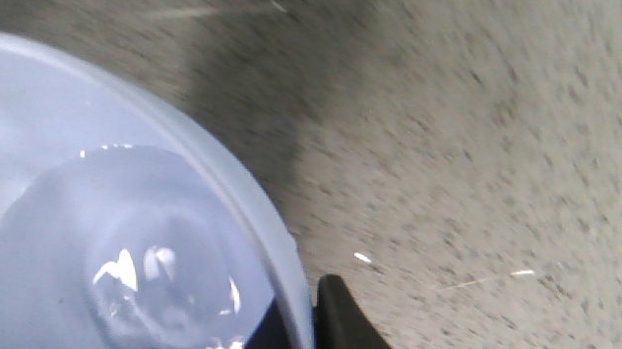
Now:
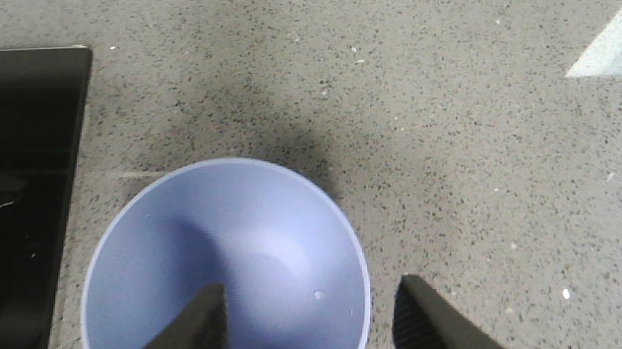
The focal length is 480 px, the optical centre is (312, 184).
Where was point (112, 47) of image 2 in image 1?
out of view
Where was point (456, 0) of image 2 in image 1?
out of view
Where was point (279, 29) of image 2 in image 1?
out of view
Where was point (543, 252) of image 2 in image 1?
out of view
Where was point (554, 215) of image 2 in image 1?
out of view
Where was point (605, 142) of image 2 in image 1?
out of view
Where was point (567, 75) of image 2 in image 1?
out of view
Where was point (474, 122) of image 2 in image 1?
out of view
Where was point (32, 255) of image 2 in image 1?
out of view
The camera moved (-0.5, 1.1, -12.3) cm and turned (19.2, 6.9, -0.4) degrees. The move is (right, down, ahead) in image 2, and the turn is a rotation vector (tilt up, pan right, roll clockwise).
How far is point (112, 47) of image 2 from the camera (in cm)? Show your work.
Match in image 1: out of view, so can't triangulate
Estimated depth ≈ 37.5 cm
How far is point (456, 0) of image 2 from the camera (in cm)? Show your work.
Match in image 1: out of view, so can't triangulate
Estimated depth ≈ 36.2 cm
